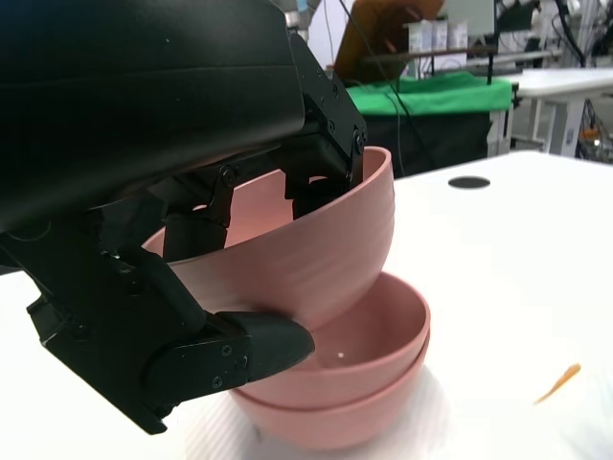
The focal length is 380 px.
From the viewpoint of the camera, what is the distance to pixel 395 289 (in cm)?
24.2

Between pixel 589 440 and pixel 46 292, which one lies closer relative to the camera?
pixel 46 292

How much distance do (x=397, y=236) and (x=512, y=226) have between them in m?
0.126

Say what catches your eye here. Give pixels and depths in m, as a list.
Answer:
- bottom bowl [335, 422]: 0.171 m

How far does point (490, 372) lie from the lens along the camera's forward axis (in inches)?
9.19

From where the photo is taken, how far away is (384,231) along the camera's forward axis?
0.485ft

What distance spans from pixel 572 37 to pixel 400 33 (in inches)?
85.18

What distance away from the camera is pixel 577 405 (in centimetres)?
20.5

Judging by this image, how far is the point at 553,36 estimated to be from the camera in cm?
251.2

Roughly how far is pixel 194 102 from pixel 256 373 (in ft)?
0.232

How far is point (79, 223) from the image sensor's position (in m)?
0.073

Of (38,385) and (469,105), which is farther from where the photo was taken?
(469,105)

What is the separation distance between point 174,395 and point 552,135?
147.6 cm

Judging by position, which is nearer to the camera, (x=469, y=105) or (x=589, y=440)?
(x=589, y=440)

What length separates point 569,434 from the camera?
19.1cm

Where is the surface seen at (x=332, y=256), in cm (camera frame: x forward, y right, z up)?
(13.0, 0.7, -0.9)

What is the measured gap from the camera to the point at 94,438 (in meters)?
0.223

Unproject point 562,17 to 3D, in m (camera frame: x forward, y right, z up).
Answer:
(2.382, 1.590, 1.346)
